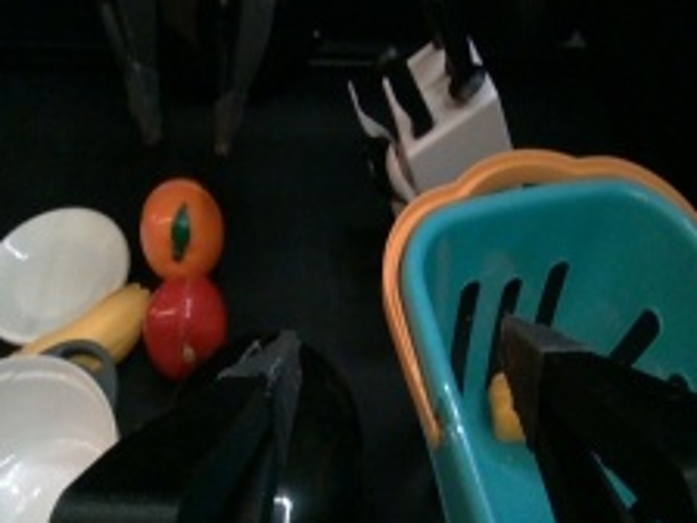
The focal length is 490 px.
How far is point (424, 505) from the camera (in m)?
0.31
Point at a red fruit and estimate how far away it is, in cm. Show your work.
Position in the image: (188, 319)
Edge pixels: (144, 328), (225, 328)
Size in the image = 225 - 144 = 81 px
Actual size ~ 5.1 cm
Distance from the camera = focal length * actual size / size in the image = 490 * 5.1 / 81 = 30.9 cm
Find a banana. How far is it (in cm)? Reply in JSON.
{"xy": [116, 325], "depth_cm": 33.0}
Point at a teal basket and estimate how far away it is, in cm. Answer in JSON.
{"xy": [614, 266], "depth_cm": 30.6}
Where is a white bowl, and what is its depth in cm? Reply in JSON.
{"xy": [54, 266], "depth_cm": 36.8}
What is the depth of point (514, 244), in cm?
29.0
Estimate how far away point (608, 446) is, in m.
0.09
